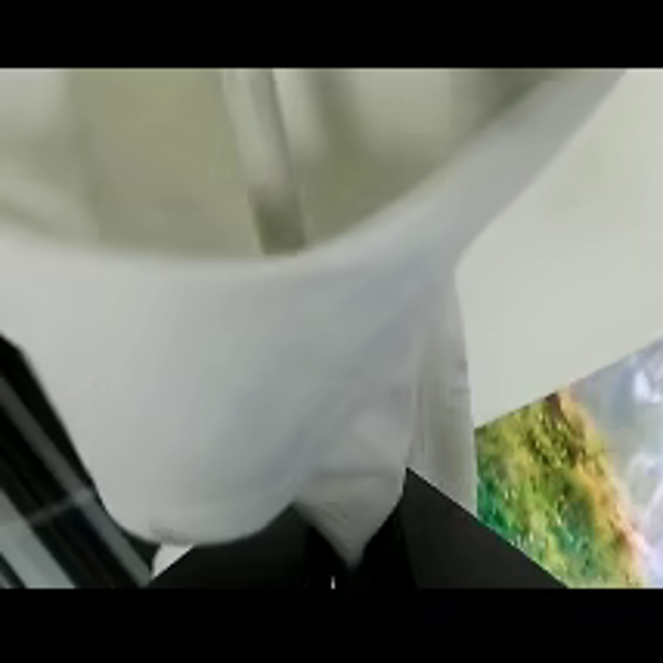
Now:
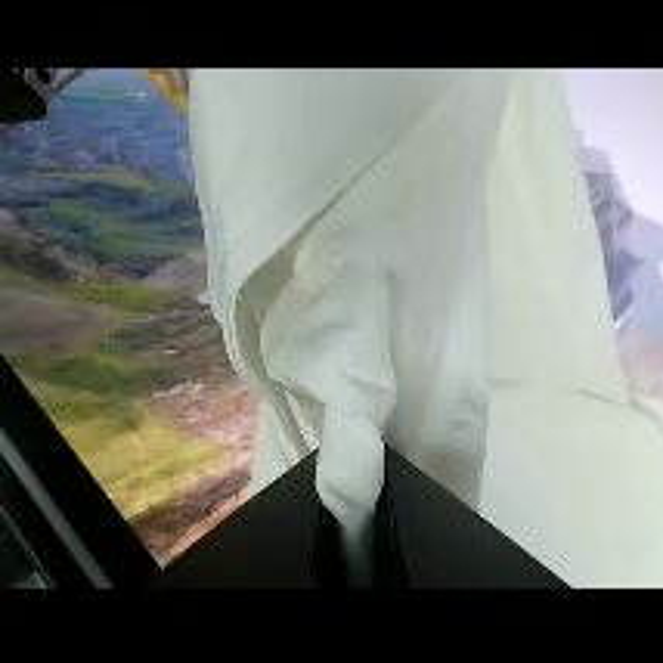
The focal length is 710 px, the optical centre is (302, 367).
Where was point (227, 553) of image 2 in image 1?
on the gripper
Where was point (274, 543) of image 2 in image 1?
on the gripper
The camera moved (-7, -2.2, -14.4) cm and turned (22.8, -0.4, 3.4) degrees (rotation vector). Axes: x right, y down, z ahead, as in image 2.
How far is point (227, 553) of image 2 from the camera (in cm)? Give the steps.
In image 1: it moves with the camera, so can't triangulate
Depth: about 11.8 cm
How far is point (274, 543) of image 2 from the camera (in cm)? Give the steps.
In image 1: it moves with the camera, so can't triangulate
Depth: about 12.1 cm
